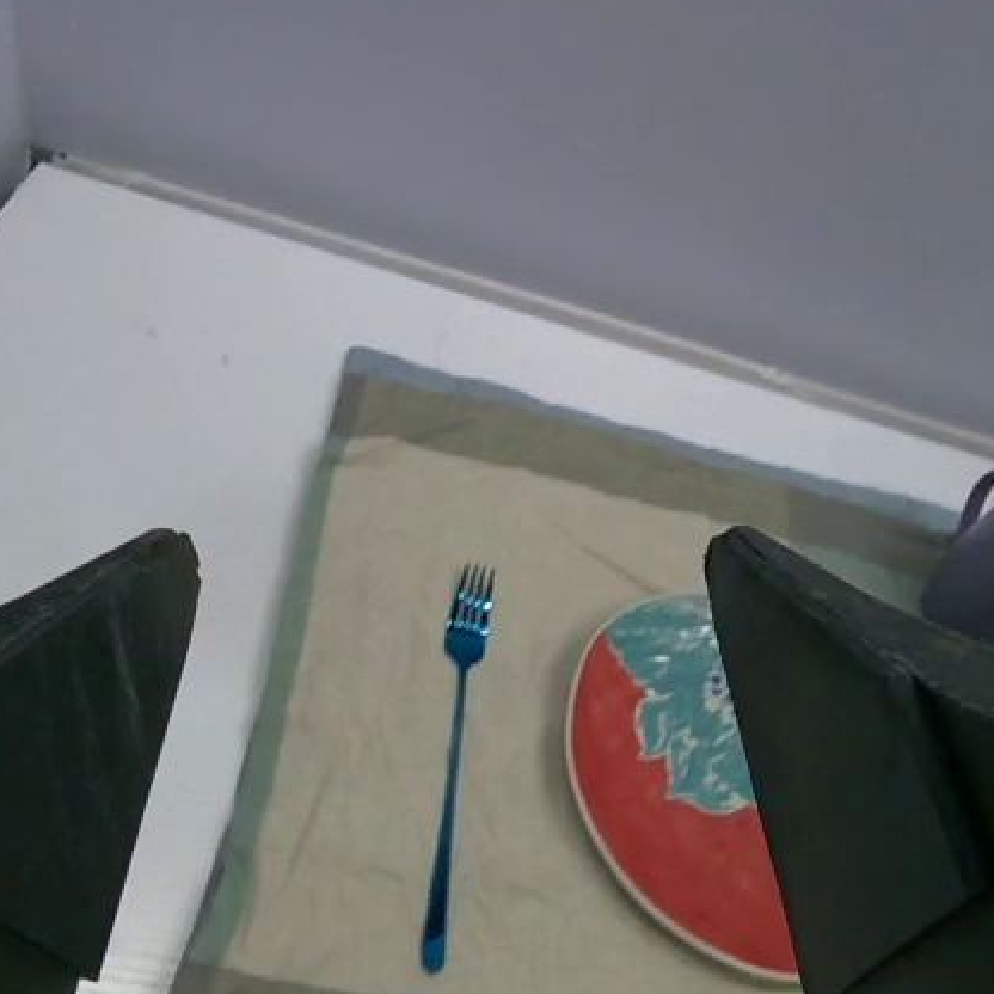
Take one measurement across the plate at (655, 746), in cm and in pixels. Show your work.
Physical span: about 17.7 cm
Opposite edges: (621, 616), (703, 952)
Span in the image = sqrt((703 - 621)^2 + (952 - 616)^2) = 346 px
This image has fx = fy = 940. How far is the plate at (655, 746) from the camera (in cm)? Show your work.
Depth = focal length * physical span / span in the image = 940 * 17.7 / 346 = 48.1 cm
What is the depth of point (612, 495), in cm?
62.2
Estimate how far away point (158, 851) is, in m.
0.416
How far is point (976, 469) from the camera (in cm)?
77.0
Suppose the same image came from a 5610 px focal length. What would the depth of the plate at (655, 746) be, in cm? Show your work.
Depth = focal length * physical span / span in the image = 5610 * 17.7 / 346 = 287.0 cm
